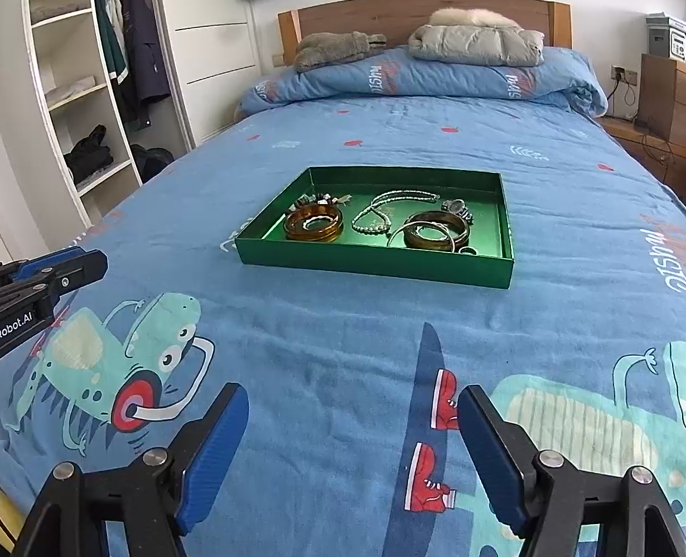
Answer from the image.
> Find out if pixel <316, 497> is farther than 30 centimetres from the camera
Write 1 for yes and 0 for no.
0
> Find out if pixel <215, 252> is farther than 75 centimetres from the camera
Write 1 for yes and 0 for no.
0
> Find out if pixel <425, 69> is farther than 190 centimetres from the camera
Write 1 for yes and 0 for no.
0
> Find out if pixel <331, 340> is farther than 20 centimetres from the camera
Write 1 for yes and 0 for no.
1
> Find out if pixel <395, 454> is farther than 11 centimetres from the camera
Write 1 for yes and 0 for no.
1
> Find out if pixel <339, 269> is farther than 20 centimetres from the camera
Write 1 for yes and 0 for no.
1
